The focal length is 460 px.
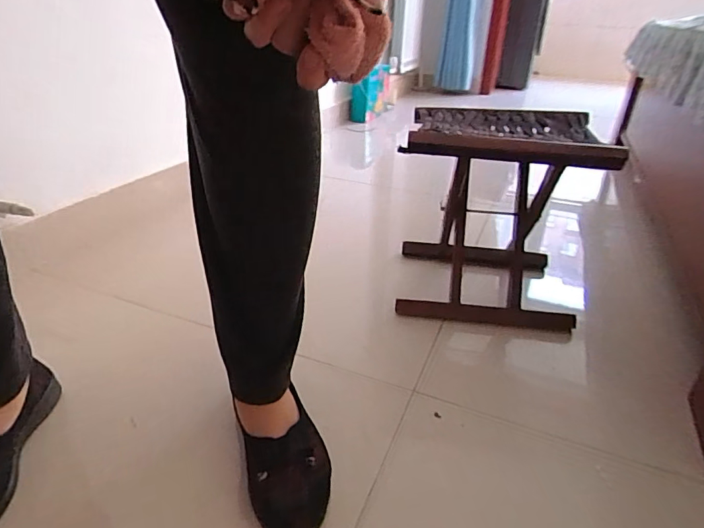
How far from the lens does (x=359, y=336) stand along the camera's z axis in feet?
9.358

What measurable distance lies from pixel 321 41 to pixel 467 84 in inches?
94.52

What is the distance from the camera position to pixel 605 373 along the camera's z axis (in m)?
1.221

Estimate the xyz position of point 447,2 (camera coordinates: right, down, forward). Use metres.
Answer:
(0.438, -1.203, 2.130)

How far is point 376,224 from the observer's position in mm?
2683

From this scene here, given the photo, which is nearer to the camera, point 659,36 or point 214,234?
point 214,234

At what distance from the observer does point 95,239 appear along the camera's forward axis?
3.220 feet

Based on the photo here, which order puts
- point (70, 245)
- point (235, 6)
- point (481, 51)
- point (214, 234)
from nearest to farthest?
point (235, 6) → point (214, 234) → point (70, 245) → point (481, 51)

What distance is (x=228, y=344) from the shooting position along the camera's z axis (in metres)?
0.516

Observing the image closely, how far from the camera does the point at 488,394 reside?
3.381 feet

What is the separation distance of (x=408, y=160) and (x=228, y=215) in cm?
217.9

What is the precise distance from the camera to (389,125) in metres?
2.453

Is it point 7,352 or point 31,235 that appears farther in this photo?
point 31,235

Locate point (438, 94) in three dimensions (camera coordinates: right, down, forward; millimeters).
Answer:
(471, -926, 2535)

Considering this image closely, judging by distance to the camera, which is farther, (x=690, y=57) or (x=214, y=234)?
(x=690, y=57)

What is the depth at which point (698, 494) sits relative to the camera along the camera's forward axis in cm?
57.1

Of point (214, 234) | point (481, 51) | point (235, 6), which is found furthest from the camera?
point (481, 51)

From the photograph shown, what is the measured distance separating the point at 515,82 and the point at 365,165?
100.5 cm

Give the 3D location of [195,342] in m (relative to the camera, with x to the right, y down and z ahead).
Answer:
(-0.302, 0.153, 0.896)

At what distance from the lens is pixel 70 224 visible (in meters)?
0.963

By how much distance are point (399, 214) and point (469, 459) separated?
1.936 m

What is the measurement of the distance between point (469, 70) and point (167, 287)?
1.982 m

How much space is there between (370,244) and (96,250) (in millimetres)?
1857
